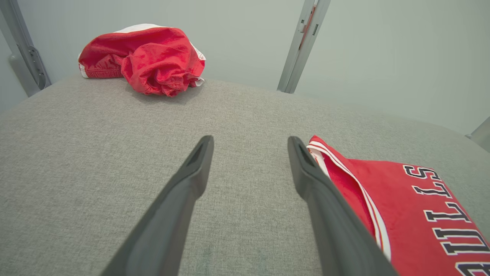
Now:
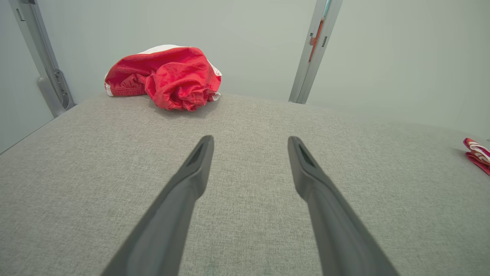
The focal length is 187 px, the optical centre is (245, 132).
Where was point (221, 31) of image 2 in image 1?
[209, 13]
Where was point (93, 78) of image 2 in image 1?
[70, 57]
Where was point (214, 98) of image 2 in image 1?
[197, 83]
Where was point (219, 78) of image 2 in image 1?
[202, 62]
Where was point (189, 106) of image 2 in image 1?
[168, 91]
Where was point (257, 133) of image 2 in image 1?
[239, 122]
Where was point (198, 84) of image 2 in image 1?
[178, 68]
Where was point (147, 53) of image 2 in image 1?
[124, 32]
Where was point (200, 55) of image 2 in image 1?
[182, 36]
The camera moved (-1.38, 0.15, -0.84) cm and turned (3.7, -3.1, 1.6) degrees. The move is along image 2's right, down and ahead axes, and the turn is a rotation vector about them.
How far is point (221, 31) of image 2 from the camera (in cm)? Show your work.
In image 1: (209, 13)
Lens distortion: small
With the camera's turn undone = (209, 13) rotated by (-3.7, 3.1, -1.6) degrees = (218, 31)
Disparity in x = 218 - 221 = -3 px, too small to triangulate
Depth by eye ≈ 64.2 cm
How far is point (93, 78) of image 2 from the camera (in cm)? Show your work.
In image 1: (70, 57)
Lens distortion: too large to triangulate
Depth by eye ≈ 74.9 cm
